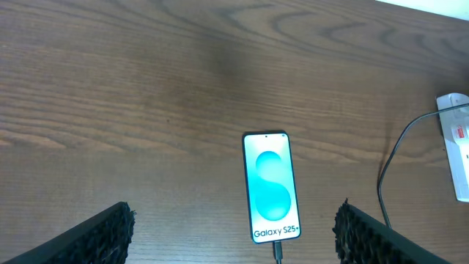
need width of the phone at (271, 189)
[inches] 3.0 in
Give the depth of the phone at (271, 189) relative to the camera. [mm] 353 mm
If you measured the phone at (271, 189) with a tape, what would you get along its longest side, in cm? 15.9 cm
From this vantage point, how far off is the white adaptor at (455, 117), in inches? 17.6 in
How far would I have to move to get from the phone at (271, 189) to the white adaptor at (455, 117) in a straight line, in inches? 15.4 in
